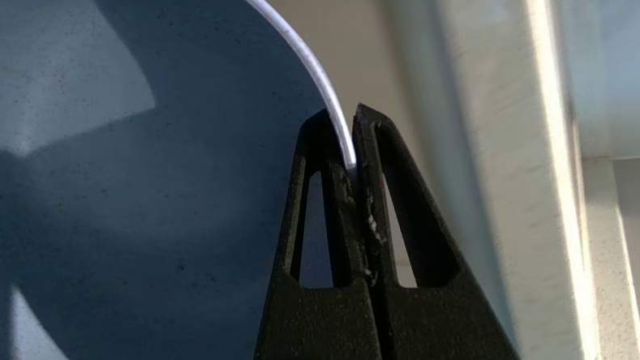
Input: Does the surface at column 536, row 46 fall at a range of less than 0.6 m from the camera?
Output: Yes.
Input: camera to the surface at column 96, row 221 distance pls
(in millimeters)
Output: 174 mm.
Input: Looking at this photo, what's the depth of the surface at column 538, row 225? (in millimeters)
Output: 285 mm.
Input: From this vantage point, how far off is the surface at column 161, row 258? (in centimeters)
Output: 18 cm.
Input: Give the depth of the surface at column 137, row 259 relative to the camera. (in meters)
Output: 0.18 m.
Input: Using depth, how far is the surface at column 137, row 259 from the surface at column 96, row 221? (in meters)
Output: 0.02 m.
